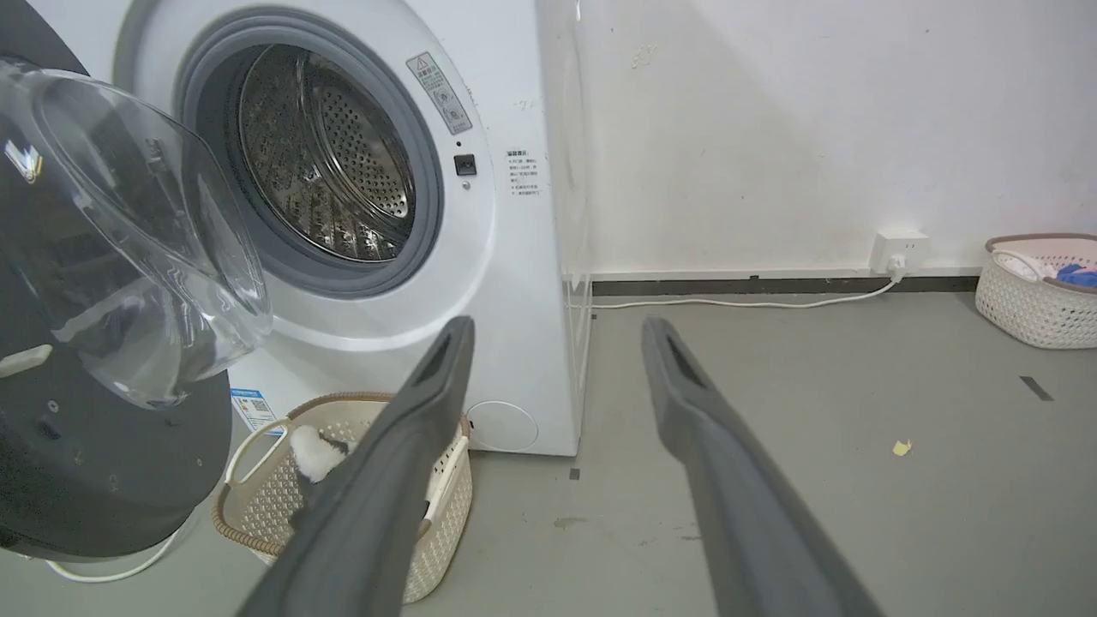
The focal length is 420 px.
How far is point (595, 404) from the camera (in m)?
0.794
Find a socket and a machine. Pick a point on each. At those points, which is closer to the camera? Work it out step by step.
Socket: pixel (904, 242), depth: about 88.6 cm
Machine: pixel (416, 152), depth: about 45.7 cm
Compare the depths: 45.7 < 88.6
Closer: machine
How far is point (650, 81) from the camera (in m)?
0.843
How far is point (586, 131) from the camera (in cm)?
90.9
